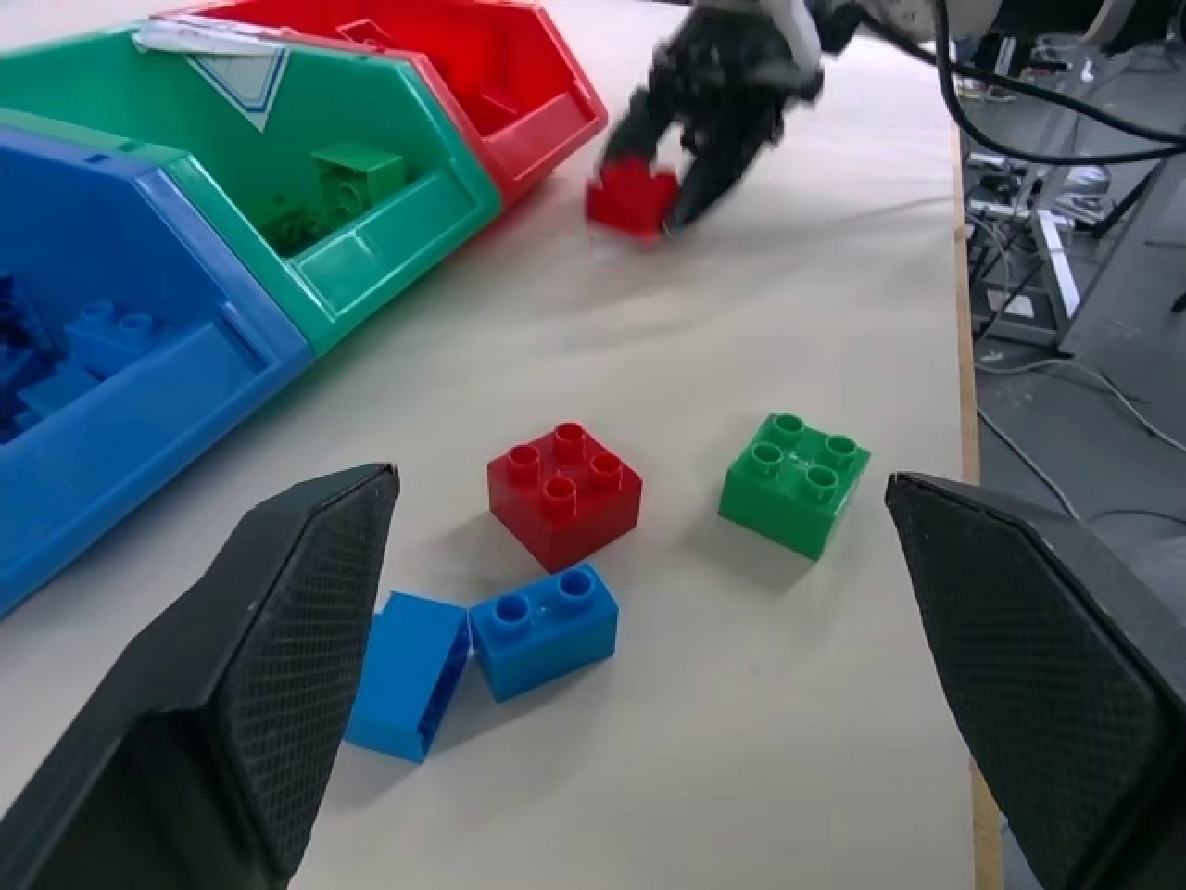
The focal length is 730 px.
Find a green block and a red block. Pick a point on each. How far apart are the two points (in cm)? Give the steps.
Green block: at (792, 481), depth ≈ 21.0 cm
Red block: at (566, 495), depth ≈ 20.2 cm
Offset across the image ≈ 6.5 cm
Depth offset = 21.0 - 20.2 = 0.8 cm
Straight-line distance = √(offset across the image² + depth offset²) = √(6.5² + 0.8²) = 6.5 cm
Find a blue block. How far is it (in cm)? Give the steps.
Location: (553, 625)
Edge pixels: (479, 658), (614, 601)
Apparent size = √((614 - 479)² + (658 - 601)²) = 147 px
Physical size ≈ 3.4 cm
Distance from the camera = focal length × physical size / apparent size = 730 × 3.4 / 147 = 16.9 cm
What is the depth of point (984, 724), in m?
0.078
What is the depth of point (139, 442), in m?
0.187
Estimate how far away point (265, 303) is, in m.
0.219
